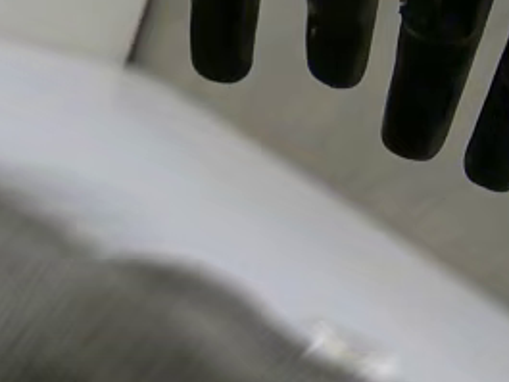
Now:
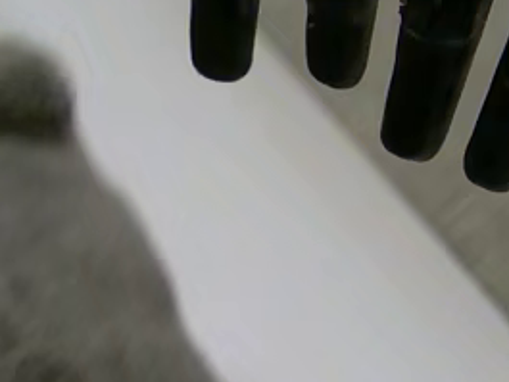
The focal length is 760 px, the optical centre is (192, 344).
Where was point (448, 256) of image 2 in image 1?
out of view
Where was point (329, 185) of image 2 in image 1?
[421, 312]
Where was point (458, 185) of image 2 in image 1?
out of view
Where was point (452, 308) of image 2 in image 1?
out of view
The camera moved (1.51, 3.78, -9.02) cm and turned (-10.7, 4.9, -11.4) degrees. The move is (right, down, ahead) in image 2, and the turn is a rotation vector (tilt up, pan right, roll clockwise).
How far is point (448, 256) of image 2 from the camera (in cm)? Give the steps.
Same point in image 1: out of view, so can't triangulate
Estimated depth ~ 69.5 cm
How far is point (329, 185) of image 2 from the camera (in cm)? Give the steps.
Same point in image 1: (421, 312)
Lens distortion: small
With the camera's turn undone = (421, 312) rotated by (10.7, -4.9, 11.4) degrees = (372, 210)
Parallax in x = 372 - 329 = 43 px
Pixels from centre = 372 - 192 = 180 px
Depth = (focal length * move right - pixels from centre * move ahead) / parallax = (760 * 1.51 - 180 * (-9.02)) / 43 = (1147.6 - (-1623.6)) / 43 = 2771.2 / 43 = 64.4 cm
